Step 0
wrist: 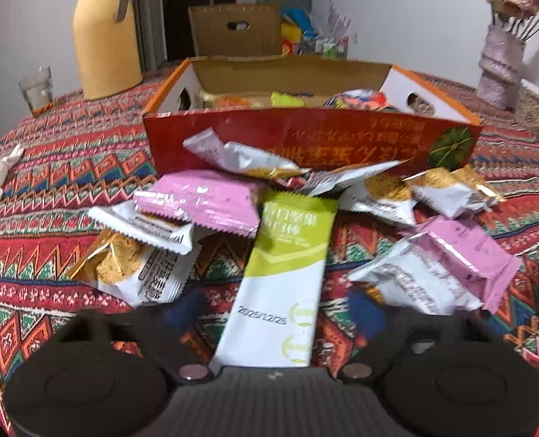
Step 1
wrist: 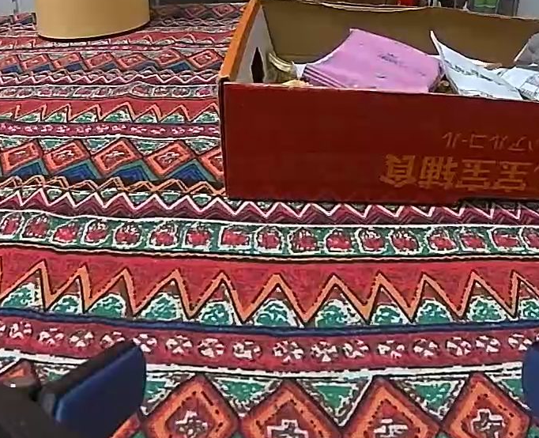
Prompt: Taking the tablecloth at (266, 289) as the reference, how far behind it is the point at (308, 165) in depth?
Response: 2.0 inches.

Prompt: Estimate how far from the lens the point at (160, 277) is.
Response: 10.7 inches.

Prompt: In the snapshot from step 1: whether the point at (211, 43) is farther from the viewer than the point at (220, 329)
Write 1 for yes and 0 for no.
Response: 1

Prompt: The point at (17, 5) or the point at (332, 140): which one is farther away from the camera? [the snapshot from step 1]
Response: The point at (17, 5).

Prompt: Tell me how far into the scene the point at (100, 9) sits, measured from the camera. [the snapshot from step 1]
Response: 24.3 inches.

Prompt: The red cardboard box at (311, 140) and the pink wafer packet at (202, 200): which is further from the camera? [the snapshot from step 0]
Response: The red cardboard box.

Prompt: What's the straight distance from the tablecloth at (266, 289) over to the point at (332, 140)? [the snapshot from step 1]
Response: 3.5 inches.

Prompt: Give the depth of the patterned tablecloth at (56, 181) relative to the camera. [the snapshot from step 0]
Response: 9.9 inches.

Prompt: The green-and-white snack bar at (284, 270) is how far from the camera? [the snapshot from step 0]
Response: 5.9 inches.

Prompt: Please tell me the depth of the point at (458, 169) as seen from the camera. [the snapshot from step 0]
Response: 9.4 inches.

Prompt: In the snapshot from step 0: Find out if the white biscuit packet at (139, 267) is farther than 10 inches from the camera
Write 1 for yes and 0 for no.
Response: 0

